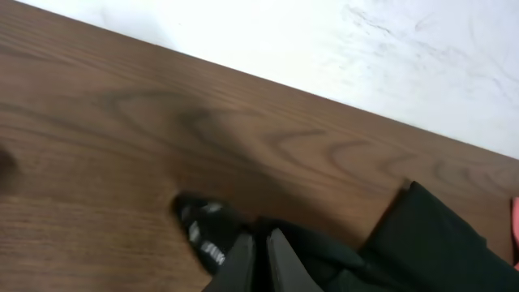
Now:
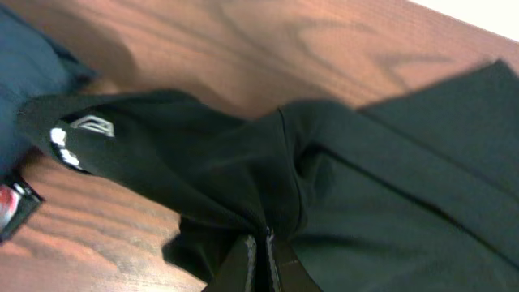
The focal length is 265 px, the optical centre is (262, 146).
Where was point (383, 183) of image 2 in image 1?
hidden
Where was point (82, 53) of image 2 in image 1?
out of view
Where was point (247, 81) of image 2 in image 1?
[147, 172]
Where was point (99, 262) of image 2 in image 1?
out of view
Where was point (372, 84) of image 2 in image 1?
[263, 160]
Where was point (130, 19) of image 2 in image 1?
[15, 125]
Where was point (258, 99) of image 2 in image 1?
[158, 188]
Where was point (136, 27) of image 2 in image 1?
[23, 131]
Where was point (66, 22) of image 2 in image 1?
out of view
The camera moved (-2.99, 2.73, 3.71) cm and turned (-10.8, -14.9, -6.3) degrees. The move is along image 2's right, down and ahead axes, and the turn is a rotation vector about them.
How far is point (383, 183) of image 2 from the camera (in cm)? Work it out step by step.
Match in image 1: hidden, so can't triangulate
Depth ≈ 25.9 cm
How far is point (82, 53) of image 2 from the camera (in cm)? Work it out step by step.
Match in image 1: out of view, so can't triangulate
Depth ≈ 22.5 cm
